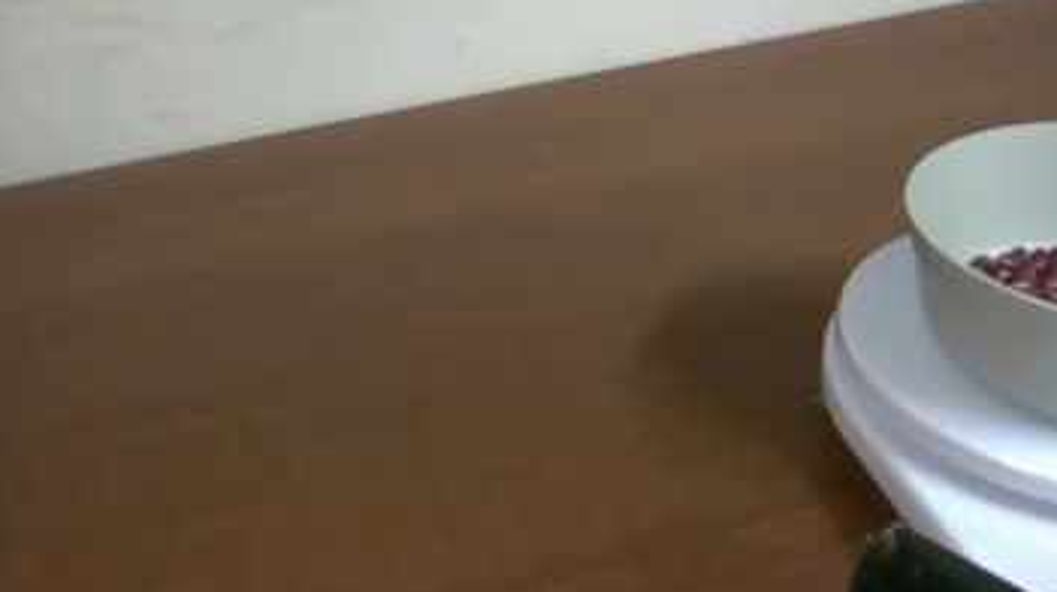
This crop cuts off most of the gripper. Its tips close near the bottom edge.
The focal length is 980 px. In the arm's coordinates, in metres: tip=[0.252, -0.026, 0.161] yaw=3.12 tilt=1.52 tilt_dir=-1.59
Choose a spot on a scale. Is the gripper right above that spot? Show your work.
Scale: at (1013, 475)
Going straight down, the gripper lands: below the image
Offset right in the image ~ 0.149 m
Offset up in the image ~ 0.135 m
Image right, in the arm's axes = (cos(yaw), sin(yaw)) = (cos(3.12), sin(3.12)) = (-1.000, 0.022)
Image up, in the arm's axes = (-sin(yaw), cos(yaw)) = (-0.022, -1.000)
Move = offset right * image right + offset up * image up = 0.149 * (-1.000, 0.022) + 0.135 * (-0.022, -1.000) = (-0.152, -0.132) m
Goal = tip + move = (0.252, -0.026) + (-0.152, -0.132) = (0.100, -0.158) m
Distance to move = sqrt((-0.152)**2 + (-0.132)**2) = 0.201 m
Lined up (within 0.02 m)? 0.201 >= 0.02, so no
